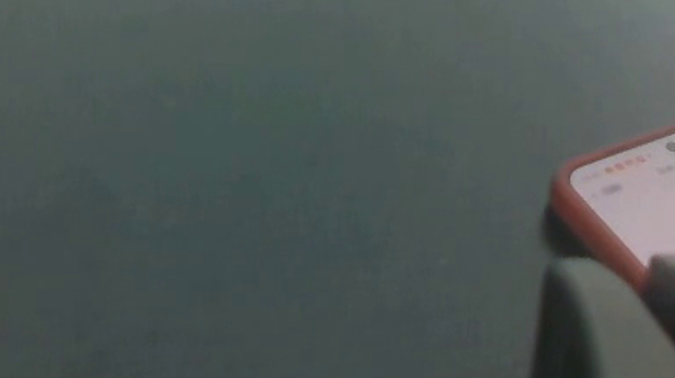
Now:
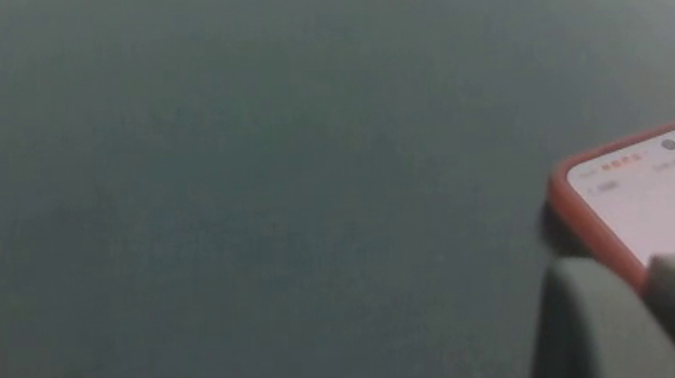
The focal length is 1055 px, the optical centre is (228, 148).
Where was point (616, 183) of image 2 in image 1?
[619, 186]
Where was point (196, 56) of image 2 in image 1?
[196, 55]
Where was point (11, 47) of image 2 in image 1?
[9, 46]
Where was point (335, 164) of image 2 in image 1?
[336, 165]
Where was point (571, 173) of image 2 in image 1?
[574, 175]
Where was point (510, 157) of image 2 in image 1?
[512, 158]
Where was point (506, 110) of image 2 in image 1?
[508, 111]
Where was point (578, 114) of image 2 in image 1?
[580, 114]
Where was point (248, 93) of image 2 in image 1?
[248, 92]
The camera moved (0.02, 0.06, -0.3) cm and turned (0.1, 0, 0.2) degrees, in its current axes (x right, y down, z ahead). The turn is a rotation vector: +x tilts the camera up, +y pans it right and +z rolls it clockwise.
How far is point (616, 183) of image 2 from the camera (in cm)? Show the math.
Same point in image 1: (619, 186)
Lens distortion: small
With the camera's turn undone = (619, 186) rotated by (-0.1, 0, -0.2) degrees = (619, 186)
Shift in x = 619 - 616 = 3 px, too small to triangulate
Depth by eye ≈ 34.0 cm
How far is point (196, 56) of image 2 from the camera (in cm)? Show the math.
Same point in image 1: (196, 55)
Lens distortion: small
With the camera's turn undone = (196, 55) rotated by (-0.1, 0, -0.2) degrees = (196, 57)
Shift in y = 57 - 56 = 1 px, too small to triangulate
Depth by eye ≈ 40.4 cm
